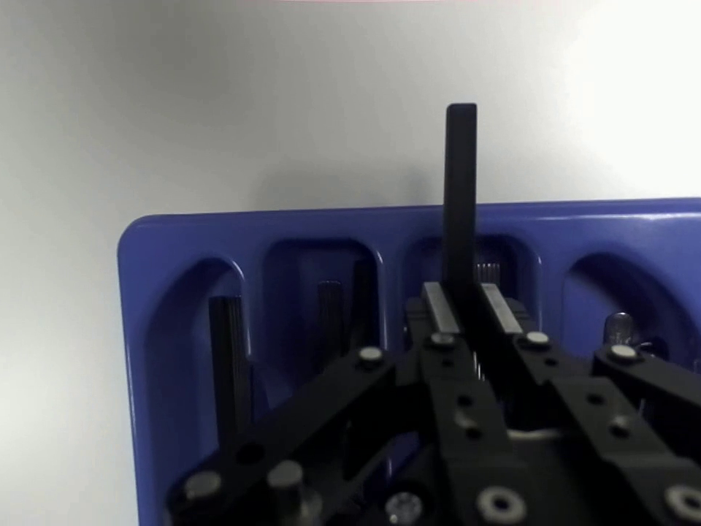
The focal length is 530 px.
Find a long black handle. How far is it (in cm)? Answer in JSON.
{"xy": [461, 168], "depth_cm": 17.1}
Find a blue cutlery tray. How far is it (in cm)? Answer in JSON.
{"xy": [343, 223], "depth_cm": 23.8}
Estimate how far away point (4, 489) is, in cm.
35.7
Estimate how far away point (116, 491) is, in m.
0.339
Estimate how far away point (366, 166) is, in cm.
28.5
